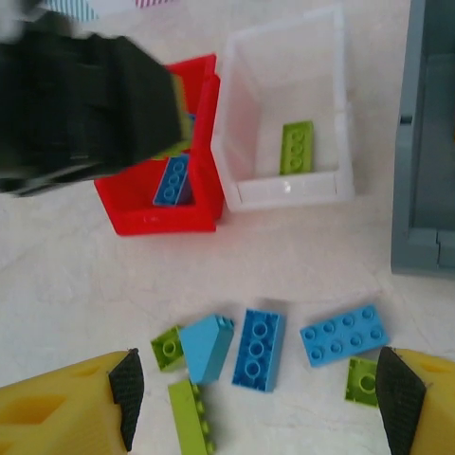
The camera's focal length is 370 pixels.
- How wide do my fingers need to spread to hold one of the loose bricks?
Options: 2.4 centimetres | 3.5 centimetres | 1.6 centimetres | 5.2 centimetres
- 3.5 centimetres
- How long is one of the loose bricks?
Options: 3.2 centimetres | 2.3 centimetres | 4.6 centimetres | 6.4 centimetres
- 6.4 centimetres
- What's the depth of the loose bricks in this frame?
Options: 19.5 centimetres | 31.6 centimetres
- 31.6 centimetres
